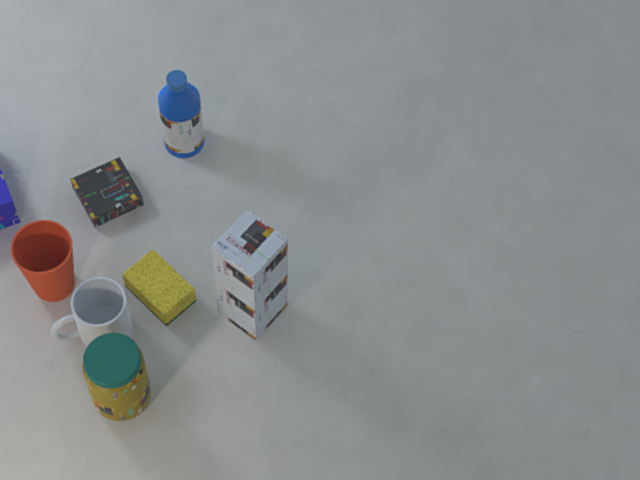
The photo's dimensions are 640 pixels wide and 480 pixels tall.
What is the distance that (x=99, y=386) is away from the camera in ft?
5.575

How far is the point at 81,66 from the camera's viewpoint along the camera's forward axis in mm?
2086

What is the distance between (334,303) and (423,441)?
24.4 cm

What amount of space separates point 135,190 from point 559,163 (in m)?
0.656

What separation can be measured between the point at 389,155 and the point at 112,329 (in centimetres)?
52.3

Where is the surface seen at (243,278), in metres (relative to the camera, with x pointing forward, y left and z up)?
(1.712, 0.101, -0.051)

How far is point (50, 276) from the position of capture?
1.793 metres

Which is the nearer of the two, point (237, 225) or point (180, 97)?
point (237, 225)

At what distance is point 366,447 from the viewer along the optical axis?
1.791 meters

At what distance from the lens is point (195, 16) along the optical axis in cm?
214.0

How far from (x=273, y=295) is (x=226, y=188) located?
250mm

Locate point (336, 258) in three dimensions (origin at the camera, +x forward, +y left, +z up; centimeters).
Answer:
(193.1, -2.5, -2.8)

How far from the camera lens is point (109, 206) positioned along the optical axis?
76.03 inches

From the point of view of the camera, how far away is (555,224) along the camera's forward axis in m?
1.969

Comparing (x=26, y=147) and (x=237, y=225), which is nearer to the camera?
(x=237, y=225)

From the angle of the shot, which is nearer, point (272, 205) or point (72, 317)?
point (72, 317)

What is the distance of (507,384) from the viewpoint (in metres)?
1.842

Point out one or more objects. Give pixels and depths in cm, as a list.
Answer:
- jar [116,376]: 169.3 cm
- sponge [159,287]: 185.7 cm
